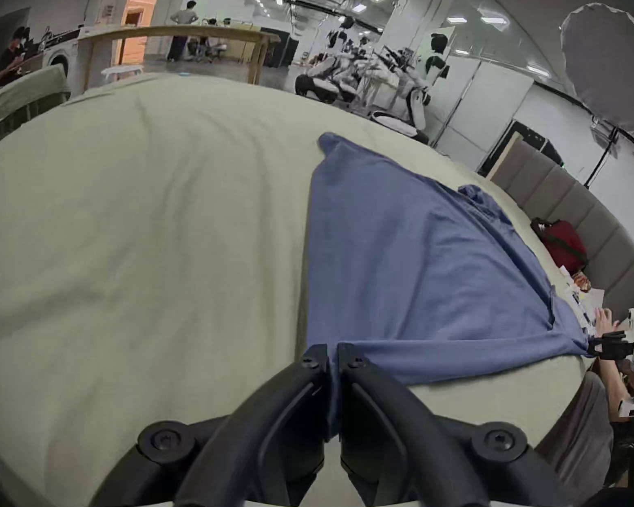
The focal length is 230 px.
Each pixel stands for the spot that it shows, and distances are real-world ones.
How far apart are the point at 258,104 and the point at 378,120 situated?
2.149 m

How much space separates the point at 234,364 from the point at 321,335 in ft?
0.187

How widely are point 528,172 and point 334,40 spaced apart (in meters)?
3.243

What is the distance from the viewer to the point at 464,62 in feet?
7.386

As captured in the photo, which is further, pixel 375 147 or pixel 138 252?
pixel 375 147

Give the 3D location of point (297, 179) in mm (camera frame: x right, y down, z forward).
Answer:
(-26, -98, 297)

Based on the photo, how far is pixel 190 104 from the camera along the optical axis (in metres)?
0.417

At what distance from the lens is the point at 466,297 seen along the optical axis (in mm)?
210

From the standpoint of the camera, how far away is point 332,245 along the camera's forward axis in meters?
0.209

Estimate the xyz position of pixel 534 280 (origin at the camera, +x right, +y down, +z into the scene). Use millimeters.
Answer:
(409, 56, 307)

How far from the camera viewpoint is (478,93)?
6.964 ft

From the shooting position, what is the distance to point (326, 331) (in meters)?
0.144

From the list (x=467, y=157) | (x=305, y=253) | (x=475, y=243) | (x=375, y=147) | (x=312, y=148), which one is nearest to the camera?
(x=305, y=253)

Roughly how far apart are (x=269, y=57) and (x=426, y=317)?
331.05 inches

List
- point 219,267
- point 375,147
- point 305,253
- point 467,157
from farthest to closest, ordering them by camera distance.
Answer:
point 467,157, point 375,147, point 305,253, point 219,267

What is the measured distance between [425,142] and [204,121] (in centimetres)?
262.3

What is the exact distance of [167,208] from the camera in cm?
19.0

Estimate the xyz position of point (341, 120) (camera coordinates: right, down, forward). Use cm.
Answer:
(7.5, -44.4, 68.5)

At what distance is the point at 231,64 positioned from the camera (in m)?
4.684

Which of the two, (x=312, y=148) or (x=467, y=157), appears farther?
(x=467, y=157)

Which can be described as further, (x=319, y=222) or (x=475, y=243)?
(x=475, y=243)

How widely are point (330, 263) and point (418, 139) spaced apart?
2655mm

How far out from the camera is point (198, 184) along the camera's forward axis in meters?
0.228
